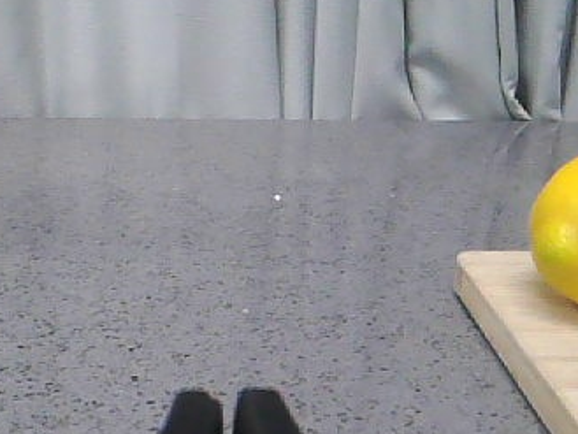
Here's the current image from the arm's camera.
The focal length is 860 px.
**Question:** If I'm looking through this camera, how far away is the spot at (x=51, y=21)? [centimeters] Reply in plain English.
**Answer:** Its depth is about 67.7 centimetres.

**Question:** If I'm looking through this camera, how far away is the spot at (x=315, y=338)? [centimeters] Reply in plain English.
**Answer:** Roughly 35.9 centimetres from the viewpoint.

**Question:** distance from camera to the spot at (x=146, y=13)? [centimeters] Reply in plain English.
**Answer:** 67.9 centimetres or so.

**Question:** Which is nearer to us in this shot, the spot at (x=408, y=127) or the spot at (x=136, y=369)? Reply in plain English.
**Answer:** Pretty sure it's the spot at (x=136, y=369).

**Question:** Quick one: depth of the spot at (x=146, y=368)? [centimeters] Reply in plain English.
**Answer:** Depth: 33.0 centimetres.

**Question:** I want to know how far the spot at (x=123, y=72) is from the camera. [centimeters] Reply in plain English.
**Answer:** About 69.4 centimetres from the camera.

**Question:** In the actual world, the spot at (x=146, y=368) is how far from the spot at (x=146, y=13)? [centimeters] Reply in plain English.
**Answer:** About 41.6 centimetres.

